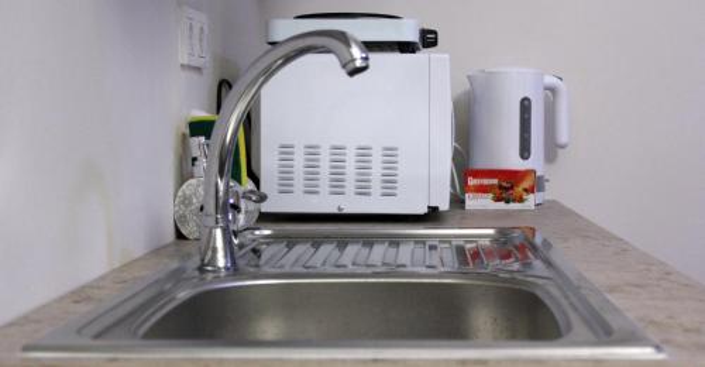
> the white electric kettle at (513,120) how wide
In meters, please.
0.164 meters
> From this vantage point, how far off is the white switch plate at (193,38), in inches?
73.6 inches
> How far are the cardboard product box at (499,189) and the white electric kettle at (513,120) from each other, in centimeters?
14.4 centimeters
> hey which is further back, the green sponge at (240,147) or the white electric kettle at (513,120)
the white electric kettle
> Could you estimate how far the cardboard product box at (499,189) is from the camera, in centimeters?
218.5 centimeters
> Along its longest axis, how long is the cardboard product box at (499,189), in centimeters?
11.2 centimeters
